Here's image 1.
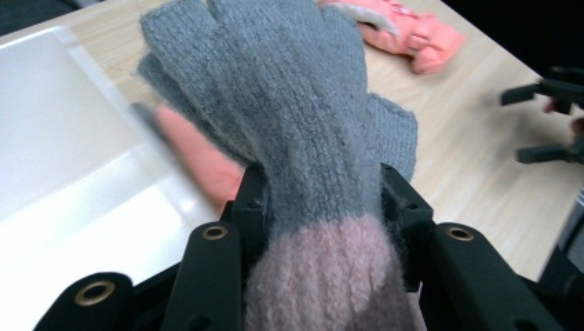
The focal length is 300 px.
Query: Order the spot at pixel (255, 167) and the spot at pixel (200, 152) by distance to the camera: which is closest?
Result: That would be the spot at pixel (255, 167).
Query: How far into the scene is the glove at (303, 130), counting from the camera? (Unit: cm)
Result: Close to 8.2 cm.
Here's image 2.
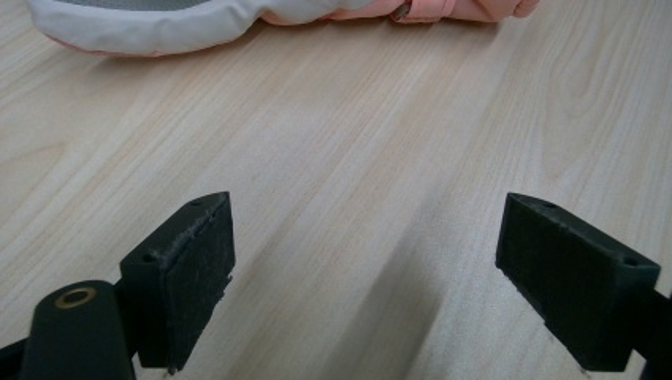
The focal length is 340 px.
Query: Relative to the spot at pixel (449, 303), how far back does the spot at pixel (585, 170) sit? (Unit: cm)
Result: Around 2.8 cm deeper.
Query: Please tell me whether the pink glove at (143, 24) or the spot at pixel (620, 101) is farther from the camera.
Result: I'd go with the spot at pixel (620, 101).
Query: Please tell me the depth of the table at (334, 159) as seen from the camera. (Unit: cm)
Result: Maybe 13.5 cm.
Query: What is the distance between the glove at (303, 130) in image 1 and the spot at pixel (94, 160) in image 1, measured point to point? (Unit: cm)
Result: roughly 28.0 cm
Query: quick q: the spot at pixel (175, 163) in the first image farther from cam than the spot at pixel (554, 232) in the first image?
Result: No.
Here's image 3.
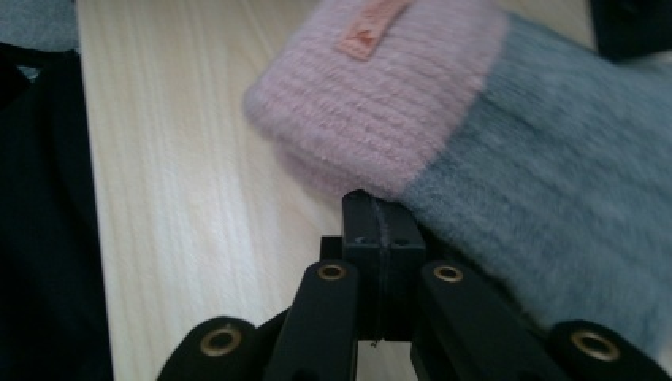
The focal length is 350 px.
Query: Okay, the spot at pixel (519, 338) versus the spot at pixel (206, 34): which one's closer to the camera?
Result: That's the spot at pixel (519, 338).
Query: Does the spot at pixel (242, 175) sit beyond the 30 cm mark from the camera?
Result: No.
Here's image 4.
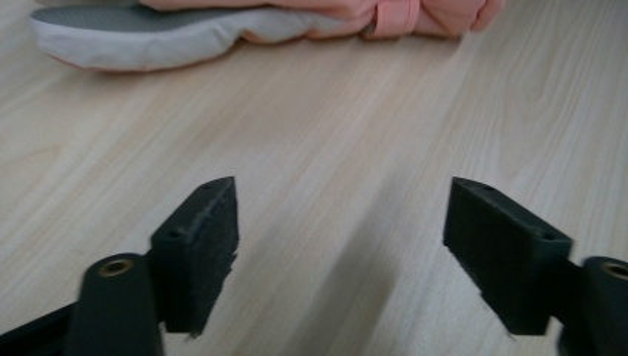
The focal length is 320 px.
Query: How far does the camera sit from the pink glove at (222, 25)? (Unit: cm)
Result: The camera is 13.0 cm from the pink glove at (222, 25).
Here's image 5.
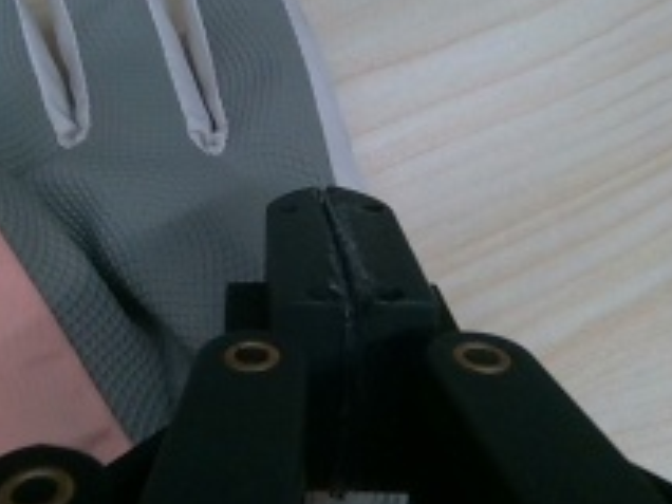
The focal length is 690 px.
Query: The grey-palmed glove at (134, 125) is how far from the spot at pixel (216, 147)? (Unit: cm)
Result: Roughly 1.8 cm.
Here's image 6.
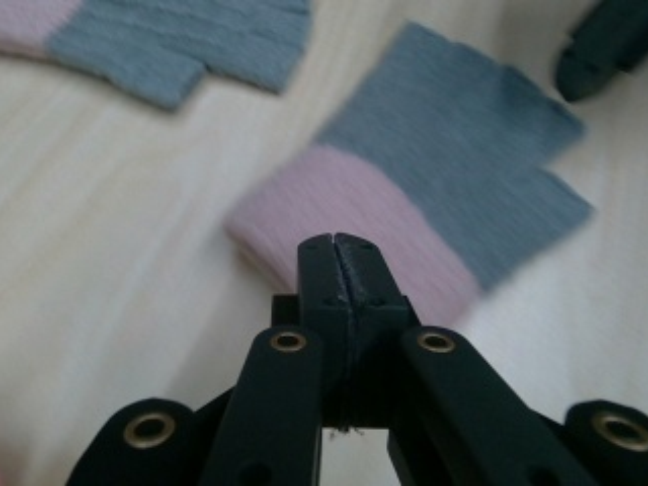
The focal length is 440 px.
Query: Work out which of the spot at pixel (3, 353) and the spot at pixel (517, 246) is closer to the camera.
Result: It looks like the spot at pixel (3, 353) is nearer.
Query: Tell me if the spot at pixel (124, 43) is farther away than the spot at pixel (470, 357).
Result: Yes.
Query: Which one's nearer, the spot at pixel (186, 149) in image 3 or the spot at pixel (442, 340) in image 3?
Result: Closer: the spot at pixel (442, 340) in image 3
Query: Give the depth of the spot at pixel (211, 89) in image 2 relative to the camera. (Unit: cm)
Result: That's 14.2 cm.
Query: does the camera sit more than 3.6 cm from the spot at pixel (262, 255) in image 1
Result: Yes.
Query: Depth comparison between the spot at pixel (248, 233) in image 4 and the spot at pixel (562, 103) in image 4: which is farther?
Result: the spot at pixel (562, 103) in image 4
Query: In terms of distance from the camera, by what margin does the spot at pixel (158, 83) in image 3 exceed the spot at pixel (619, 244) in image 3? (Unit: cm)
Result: Depth difference is 6.6 cm.
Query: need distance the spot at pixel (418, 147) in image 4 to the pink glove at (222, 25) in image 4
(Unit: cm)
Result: Around 9.9 cm, point to point.
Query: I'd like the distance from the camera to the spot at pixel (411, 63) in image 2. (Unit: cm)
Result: Estimated at 16.0 cm.
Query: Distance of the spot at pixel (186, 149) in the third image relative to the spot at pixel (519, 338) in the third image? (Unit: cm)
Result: Roughly 12.8 cm in a straight line.
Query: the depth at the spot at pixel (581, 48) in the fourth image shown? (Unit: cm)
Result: The camera is 18.8 cm from the spot at pixel (581, 48) in the fourth image shown.
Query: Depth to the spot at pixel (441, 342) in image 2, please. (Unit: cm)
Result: Estimated at 11.2 cm.
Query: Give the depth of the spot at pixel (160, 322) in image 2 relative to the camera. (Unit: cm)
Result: Maybe 6.1 cm.
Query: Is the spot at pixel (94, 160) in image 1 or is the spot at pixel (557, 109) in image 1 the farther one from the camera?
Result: The spot at pixel (557, 109) in image 1 is further.
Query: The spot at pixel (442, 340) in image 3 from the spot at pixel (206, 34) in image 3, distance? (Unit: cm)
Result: I get 16.2 cm.
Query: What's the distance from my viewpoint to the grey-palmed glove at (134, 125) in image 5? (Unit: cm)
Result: The grey-palmed glove at (134, 125) in image 5 sits about 14.0 cm away.
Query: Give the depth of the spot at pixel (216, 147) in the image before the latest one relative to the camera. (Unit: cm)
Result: The camera is 14.4 cm from the spot at pixel (216, 147) in the image before the latest one.
